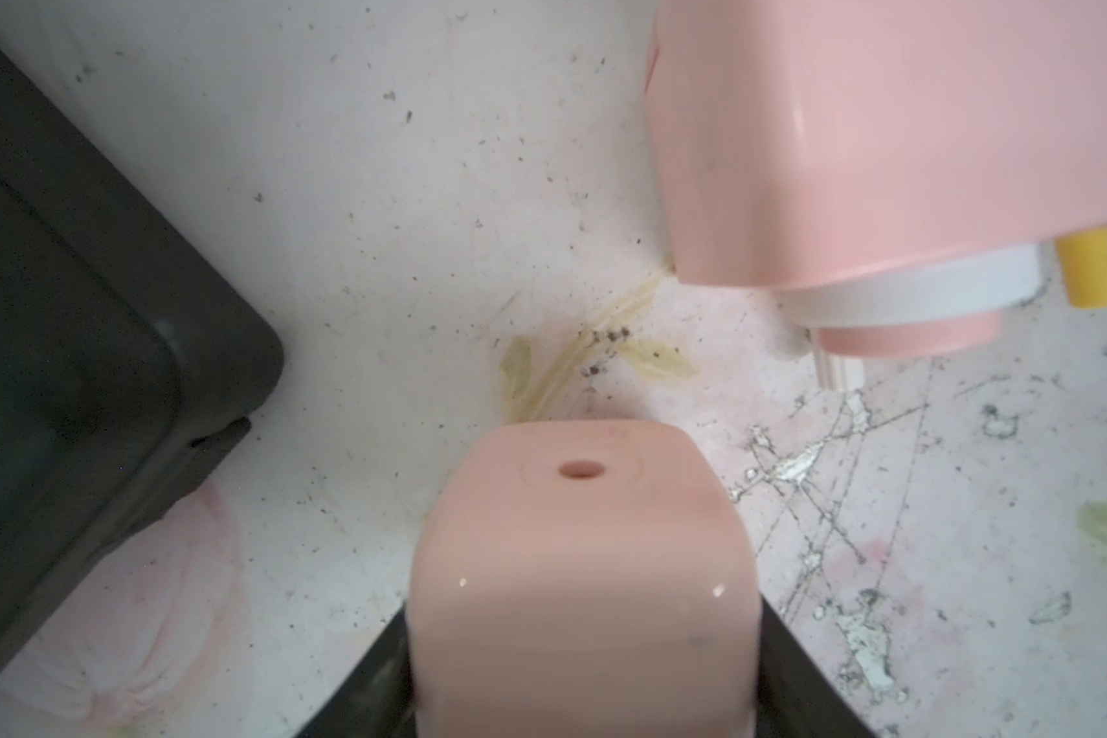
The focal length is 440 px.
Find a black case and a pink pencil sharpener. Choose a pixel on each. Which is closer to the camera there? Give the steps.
Black case: at (73, 298), depth ≈ 8.2 cm
Pink pencil sharpener: at (578, 567), depth ≈ 6.0 cm
Compare the depths: 6.0 < 8.2
Closer: pink pencil sharpener
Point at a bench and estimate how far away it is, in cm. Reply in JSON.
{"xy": [443, 130], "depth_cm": 12.9}
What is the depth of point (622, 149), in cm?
13.0
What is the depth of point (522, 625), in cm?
5.9
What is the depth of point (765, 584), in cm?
14.3
